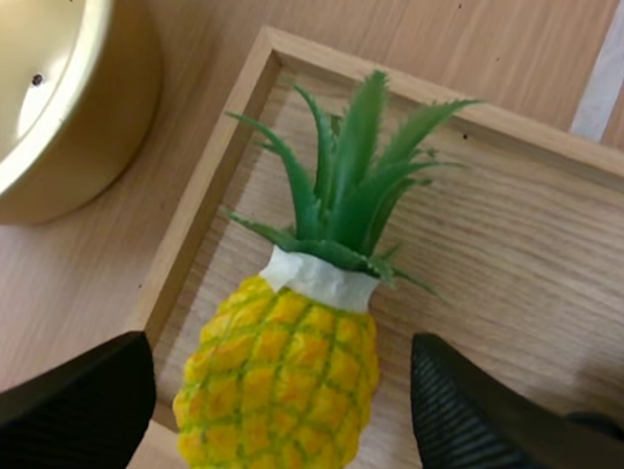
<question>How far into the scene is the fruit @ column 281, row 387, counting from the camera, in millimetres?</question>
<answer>Maybe 125 millimetres.</answer>
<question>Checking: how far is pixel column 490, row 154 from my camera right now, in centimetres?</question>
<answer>It's 17.4 centimetres away.</answer>
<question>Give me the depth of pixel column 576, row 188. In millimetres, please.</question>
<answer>Roughly 166 millimetres.</answer>
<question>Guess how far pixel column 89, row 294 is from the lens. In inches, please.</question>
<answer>Close to 8.4 inches.</answer>
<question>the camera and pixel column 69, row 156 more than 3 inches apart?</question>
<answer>Yes</answer>
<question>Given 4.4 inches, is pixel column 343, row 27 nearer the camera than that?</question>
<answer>No</answer>
